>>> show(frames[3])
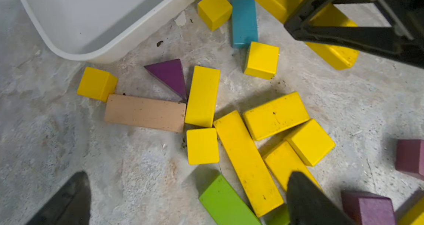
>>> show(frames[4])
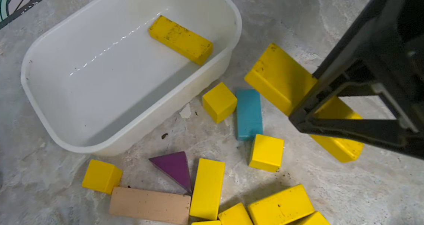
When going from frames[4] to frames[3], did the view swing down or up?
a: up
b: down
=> b
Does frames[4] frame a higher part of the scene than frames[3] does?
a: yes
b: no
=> a
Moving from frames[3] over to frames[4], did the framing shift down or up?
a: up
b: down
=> a
